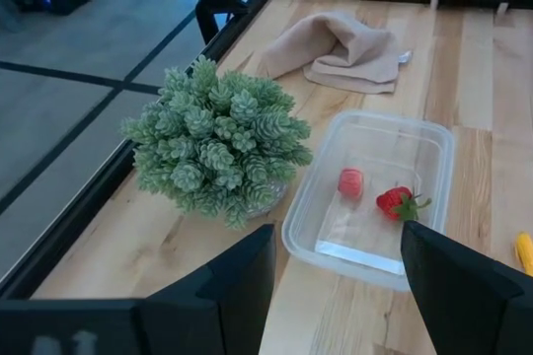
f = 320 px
<question>remaining fingertip advance to the red toy strawberry located at (397, 203), in metres?</question>
<answer>0.175 m</answer>
<question>gripper to the beige cloth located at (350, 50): go left or go right?</question>
<answer>right</answer>
<question>from the fingertips, is the green spiky plant under 0.1 m away</question>
<answer>no</answer>
<question>Could you tell me how far to the left or right the red toy strawberry located at (397, 203) is from the fingers, in metres?</question>
<answer>0.073 m to the right</answer>
<question>How far does the TCP still need to travel forward to reach the level of the beige cloth, in metres?</question>
<answer>0.365 m</answer>
